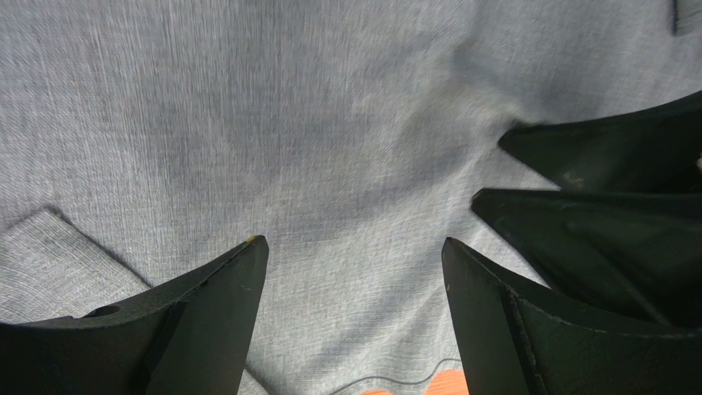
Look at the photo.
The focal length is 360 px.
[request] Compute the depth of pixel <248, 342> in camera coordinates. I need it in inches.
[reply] 4.9 inches
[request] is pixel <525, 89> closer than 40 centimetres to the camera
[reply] yes
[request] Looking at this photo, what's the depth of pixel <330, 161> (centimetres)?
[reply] 17.7 centimetres
